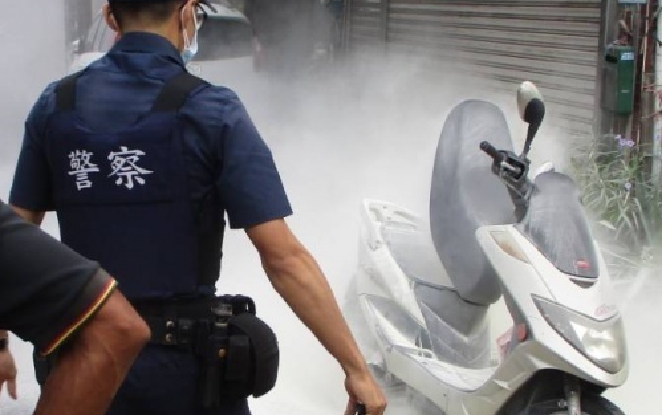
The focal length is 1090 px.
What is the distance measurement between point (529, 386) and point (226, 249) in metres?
4.21

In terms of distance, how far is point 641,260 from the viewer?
619cm

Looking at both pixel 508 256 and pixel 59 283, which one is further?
pixel 508 256

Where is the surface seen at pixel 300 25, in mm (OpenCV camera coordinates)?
(-375, -2194, 13116)

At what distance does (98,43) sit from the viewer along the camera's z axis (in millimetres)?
11929

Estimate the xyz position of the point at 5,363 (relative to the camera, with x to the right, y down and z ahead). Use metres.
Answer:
(-0.83, 0.40, 2.72)

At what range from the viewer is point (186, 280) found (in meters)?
2.76

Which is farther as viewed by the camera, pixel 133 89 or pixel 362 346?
pixel 362 346

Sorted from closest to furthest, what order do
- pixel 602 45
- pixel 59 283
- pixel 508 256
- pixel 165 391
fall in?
pixel 59 283, pixel 165 391, pixel 508 256, pixel 602 45

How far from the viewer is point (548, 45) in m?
7.67

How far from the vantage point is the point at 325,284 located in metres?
2.81

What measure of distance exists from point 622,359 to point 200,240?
1826mm

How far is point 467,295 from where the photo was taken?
4689mm

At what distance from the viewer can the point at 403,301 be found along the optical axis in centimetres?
493

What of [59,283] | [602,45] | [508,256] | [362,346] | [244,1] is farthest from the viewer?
[244,1]

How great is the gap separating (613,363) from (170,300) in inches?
71.6

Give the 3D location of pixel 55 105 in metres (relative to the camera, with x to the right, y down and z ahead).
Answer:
(-0.73, -0.27, 2.84)

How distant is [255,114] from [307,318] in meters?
7.95

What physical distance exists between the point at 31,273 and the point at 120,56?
1.28 metres

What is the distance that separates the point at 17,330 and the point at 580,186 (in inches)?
211

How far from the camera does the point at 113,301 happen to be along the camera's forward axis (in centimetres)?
174

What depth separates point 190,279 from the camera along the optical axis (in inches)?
109
